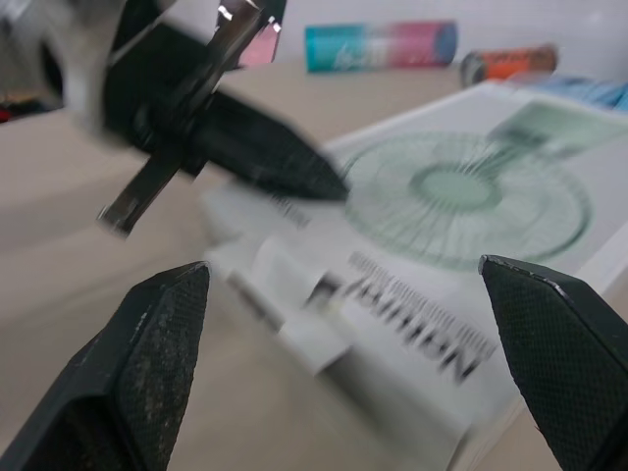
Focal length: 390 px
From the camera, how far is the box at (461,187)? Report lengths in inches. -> 7.4 in
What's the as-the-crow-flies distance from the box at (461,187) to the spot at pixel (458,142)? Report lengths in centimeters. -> 5.1 cm
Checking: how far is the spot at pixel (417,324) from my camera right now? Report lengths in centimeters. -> 12.5 cm
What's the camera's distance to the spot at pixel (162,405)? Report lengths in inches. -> 2.7 in
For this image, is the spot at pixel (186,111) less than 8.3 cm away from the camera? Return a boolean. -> false
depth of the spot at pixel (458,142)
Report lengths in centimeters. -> 22.6 cm
